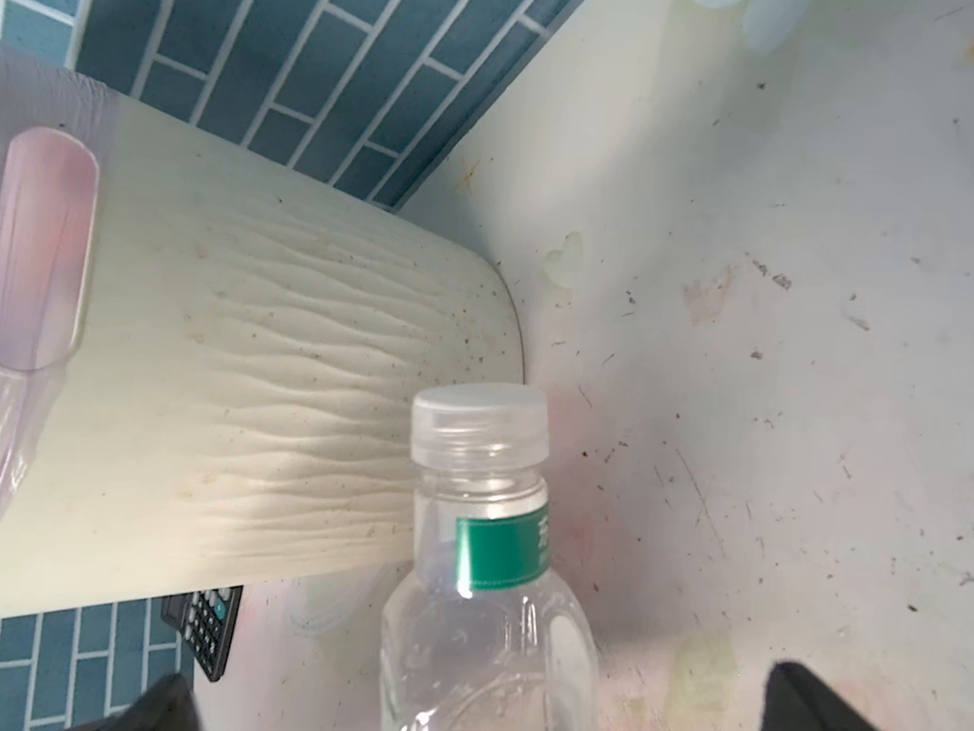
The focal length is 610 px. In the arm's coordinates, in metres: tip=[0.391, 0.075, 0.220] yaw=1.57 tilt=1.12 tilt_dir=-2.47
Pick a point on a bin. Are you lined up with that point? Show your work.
Bin: at (126, 343)
Spot straight below the gripper: (933, 622)
Error right in the image ≈ -0.184 m
Error up in the image ≈ 0.097 m
Image right, in the arm's axes = (cos(yaw), sin(yaw)) = (cos(1.57), sin(1.57)) = (0.001, 1.000)
Image up, in the arm's axes = (-sin(yaw), cos(yaw)) = (-1.000, 0.001)
Move = error right · image right + error up · image up = -0.184 · (0.001, 1.000) + 0.097 · (-1.000, 0.001) = (-0.097, -0.184) m
New position = tip + move = (0.391, 0.075) + (-0.097, -0.184) = (0.294, -0.109) m
Length of the move = √((-0.097)² + (-0.184)²) = 0.208 m
Lined up (within 0.02 m)? 0.208 ≥ 0.02, so no
